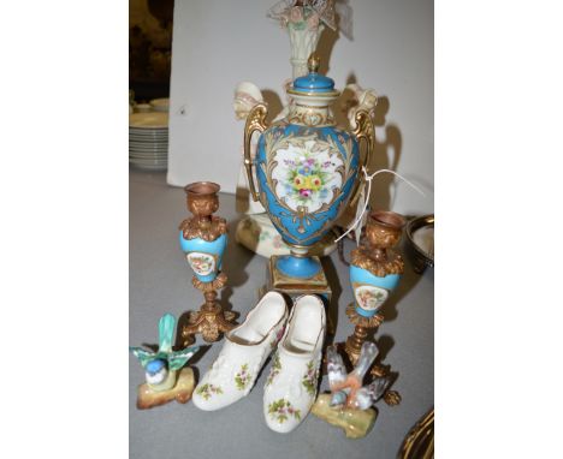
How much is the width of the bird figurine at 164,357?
76 millimetres or so.
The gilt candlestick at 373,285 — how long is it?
It's 193 millimetres long.
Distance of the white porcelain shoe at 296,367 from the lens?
The depth is 660 millimetres.
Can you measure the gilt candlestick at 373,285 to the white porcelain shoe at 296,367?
Best guess: 113 millimetres.
